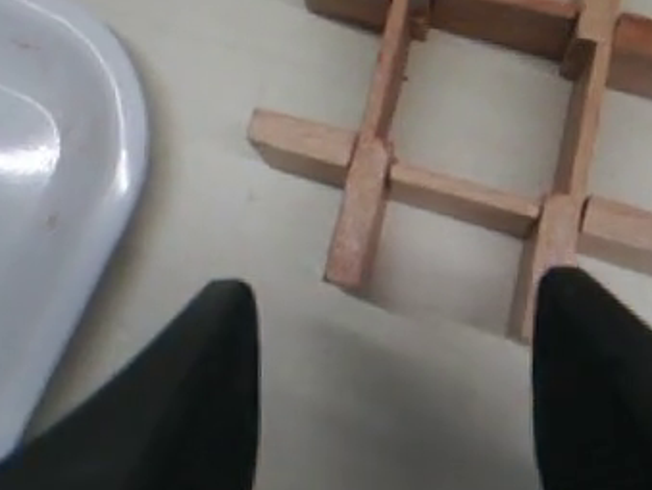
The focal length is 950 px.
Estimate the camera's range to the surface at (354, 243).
About 15.6 centimetres
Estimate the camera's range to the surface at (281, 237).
About 18.0 centimetres
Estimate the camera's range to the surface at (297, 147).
About 16.6 centimetres
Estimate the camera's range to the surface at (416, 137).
About 17.9 centimetres
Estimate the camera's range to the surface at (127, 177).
About 17.5 centimetres
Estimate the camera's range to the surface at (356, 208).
About 15.7 centimetres
